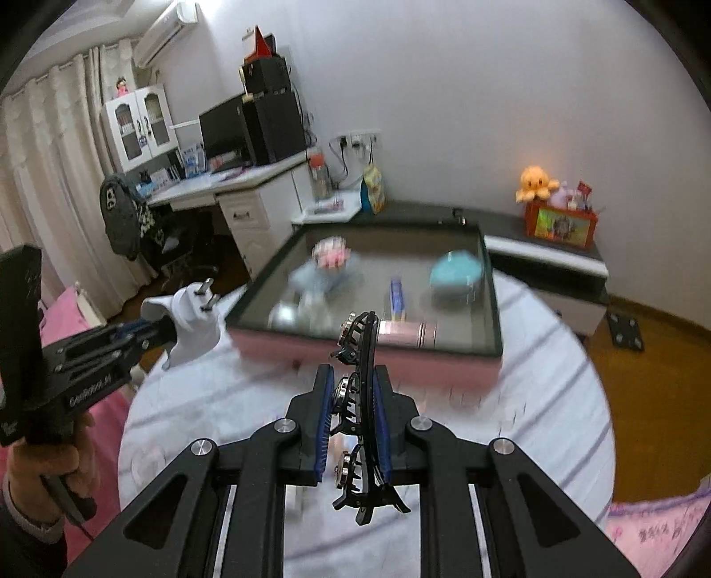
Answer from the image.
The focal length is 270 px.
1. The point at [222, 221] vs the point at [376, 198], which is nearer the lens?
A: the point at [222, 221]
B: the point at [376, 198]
B
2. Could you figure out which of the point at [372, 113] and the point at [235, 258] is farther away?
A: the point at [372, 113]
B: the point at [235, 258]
B
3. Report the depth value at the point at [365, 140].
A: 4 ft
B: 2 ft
A
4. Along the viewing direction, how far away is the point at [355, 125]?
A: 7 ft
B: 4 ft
B
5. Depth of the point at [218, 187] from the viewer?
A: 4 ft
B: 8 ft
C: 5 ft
A
